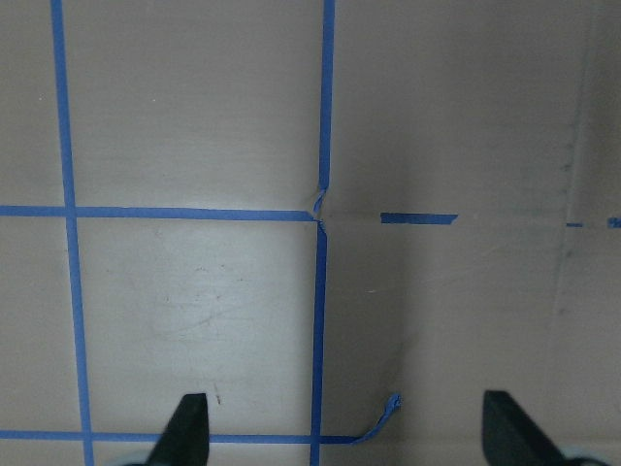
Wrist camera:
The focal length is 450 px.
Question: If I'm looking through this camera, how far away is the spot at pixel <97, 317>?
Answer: 45.1 cm.

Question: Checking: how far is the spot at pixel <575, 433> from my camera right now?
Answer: 48.5 cm.

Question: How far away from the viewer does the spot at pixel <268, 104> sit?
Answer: 41.4 cm.

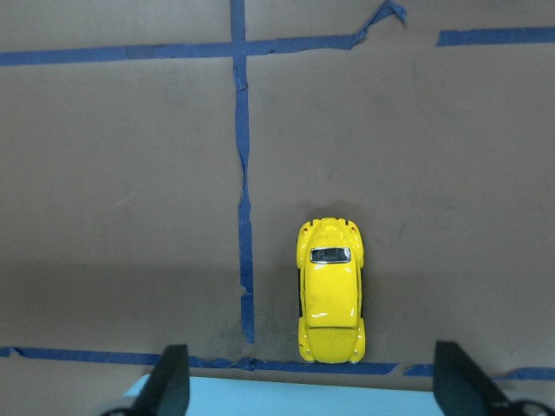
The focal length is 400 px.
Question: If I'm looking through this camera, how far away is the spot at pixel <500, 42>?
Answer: 26.4 cm.

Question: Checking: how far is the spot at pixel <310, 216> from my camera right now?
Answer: 29.6 cm.

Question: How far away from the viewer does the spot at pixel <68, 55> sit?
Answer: 29.9 cm.

